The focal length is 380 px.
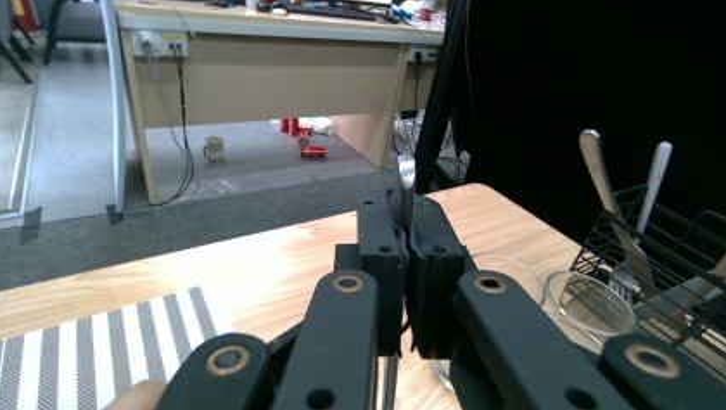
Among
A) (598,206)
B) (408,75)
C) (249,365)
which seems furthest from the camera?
(408,75)

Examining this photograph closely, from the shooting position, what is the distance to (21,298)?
0.333m

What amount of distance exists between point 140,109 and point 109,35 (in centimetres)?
24.7

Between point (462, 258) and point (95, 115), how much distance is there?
8.839ft

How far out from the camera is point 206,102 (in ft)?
4.726

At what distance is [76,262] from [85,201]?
37.7cm

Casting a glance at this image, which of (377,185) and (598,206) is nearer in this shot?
(598,206)

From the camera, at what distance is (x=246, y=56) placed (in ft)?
4.691

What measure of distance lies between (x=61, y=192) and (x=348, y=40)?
1355 millimetres

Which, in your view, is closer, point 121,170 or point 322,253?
point 322,253

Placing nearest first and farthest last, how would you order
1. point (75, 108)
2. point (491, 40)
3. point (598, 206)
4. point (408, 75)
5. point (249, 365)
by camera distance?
point (249, 365)
point (598, 206)
point (491, 40)
point (408, 75)
point (75, 108)

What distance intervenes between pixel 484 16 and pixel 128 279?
1.371m

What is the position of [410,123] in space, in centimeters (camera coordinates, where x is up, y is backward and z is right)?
(55.2, -255.0, 32.3)

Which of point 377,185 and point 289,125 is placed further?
point 289,125

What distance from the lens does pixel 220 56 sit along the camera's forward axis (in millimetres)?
1378

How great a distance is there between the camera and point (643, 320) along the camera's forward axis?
367 millimetres

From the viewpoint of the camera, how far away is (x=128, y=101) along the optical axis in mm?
1324

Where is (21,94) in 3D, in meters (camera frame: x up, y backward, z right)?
(0.677, -2.272, -2.088)

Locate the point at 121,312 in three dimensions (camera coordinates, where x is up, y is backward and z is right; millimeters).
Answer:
(-97, -336, -218)

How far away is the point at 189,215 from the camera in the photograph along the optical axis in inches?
59.94

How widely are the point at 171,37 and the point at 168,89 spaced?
179mm

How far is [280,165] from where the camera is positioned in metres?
1.995

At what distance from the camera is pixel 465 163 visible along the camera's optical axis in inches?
69.83
